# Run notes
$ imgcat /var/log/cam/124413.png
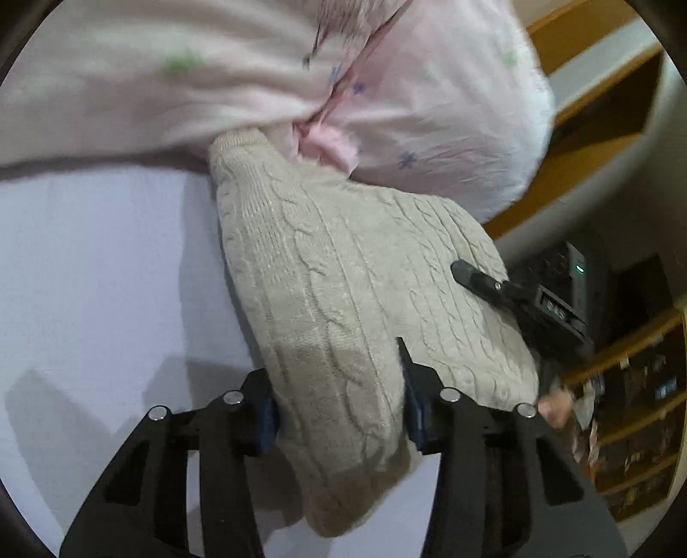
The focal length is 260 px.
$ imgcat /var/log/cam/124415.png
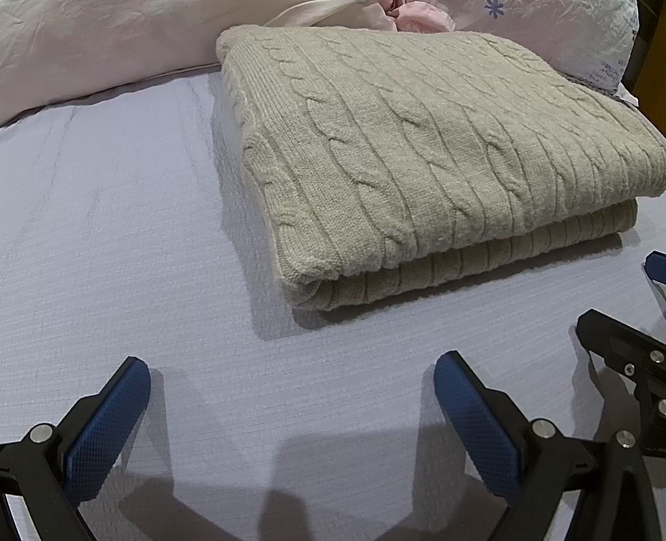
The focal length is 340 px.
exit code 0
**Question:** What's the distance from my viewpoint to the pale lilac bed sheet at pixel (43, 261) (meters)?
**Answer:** 0.110

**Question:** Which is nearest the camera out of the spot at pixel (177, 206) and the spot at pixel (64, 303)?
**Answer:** spot at pixel (64, 303)

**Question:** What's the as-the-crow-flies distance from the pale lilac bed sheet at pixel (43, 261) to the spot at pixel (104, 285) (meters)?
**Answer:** 0.039

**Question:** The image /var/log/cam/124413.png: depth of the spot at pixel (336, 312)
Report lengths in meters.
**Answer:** 0.097

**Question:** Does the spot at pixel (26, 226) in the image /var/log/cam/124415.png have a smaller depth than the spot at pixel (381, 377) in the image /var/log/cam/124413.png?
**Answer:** No.

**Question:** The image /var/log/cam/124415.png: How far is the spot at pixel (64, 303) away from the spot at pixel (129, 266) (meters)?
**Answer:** 0.032

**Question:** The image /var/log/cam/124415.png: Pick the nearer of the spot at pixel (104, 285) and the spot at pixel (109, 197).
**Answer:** spot at pixel (104, 285)

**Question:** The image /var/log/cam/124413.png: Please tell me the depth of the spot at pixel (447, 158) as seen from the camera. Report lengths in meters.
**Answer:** 0.282

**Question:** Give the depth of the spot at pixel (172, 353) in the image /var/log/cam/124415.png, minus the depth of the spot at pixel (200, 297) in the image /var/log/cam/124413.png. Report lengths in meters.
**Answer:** -0.021

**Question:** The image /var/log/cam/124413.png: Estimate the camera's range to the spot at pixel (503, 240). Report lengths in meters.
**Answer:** 1.827

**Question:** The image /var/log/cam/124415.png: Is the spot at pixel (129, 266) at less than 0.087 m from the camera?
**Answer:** No.

